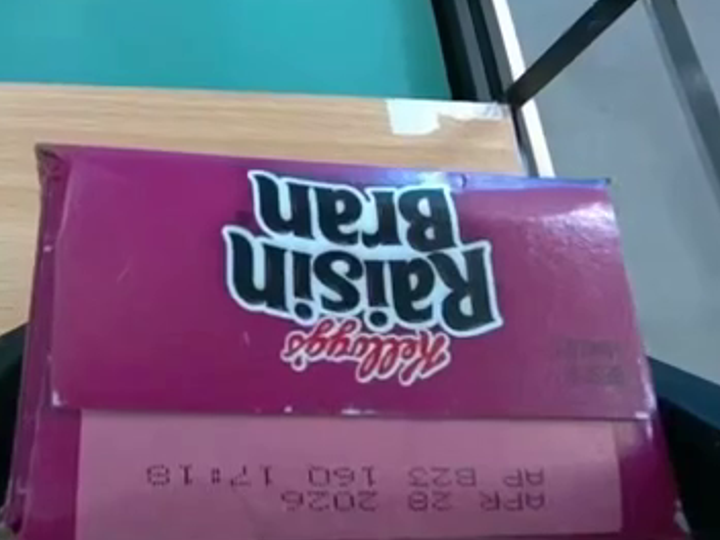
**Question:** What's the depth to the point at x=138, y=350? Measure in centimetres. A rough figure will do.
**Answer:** 6 cm

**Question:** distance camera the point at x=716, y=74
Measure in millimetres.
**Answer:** 1699 mm

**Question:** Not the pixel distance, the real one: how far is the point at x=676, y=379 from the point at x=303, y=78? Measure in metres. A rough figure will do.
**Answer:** 0.23 m

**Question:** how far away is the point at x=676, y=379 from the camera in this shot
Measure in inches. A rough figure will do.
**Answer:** 3 in

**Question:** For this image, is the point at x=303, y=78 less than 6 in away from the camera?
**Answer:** No

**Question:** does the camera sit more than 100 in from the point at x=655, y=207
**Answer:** No

